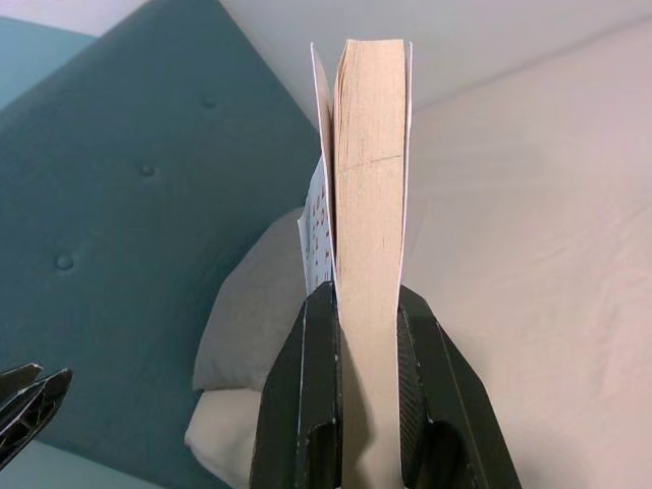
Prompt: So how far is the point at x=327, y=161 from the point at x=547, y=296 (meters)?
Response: about 0.439 m

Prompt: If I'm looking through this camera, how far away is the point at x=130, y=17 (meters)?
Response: about 0.798 m

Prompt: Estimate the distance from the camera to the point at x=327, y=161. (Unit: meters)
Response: about 0.105 m

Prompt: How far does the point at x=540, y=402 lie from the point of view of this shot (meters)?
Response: about 0.389 m

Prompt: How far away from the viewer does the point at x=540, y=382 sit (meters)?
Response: about 0.403 m

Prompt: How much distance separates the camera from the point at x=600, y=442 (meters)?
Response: about 0.338 m

